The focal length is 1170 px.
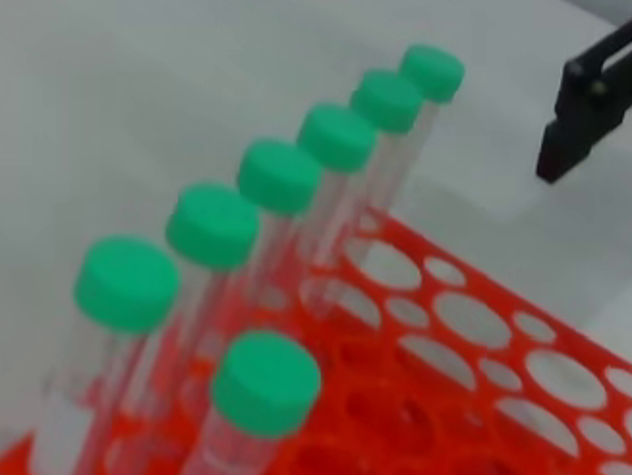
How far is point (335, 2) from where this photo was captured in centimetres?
73.1

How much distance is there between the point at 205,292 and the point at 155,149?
245mm

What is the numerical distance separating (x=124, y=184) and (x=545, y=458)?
210mm

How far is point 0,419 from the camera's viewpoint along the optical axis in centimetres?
35.2

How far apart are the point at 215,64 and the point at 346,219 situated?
0.245 m

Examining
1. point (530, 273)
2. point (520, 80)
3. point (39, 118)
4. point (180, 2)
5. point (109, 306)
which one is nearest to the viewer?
point (109, 306)

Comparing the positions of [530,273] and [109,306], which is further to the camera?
[530,273]

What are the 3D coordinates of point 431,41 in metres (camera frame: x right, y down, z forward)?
(0.070, -0.120, 0.741)

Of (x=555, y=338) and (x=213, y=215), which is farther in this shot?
(x=555, y=338)

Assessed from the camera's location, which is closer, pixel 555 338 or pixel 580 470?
pixel 580 470

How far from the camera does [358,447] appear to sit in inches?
12.87

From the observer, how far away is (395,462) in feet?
1.080

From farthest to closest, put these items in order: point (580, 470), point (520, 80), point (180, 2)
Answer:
point (520, 80) → point (180, 2) → point (580, 470)

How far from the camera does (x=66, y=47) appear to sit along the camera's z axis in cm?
55.9

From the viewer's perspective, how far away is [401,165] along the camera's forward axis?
39.9cm

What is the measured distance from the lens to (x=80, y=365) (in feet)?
0.822

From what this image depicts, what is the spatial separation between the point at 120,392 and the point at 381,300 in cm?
14.6

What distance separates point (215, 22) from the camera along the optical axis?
2.117 feet

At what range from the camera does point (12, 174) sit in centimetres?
45.8

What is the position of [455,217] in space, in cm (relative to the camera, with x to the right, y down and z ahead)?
(6.6, -0.9, 57.0)

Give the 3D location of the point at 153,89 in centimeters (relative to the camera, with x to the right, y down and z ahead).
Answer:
(-7.7, -7.0, 55.8)

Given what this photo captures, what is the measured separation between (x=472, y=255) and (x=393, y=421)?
20.5 centimetres

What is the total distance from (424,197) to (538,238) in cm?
6.0
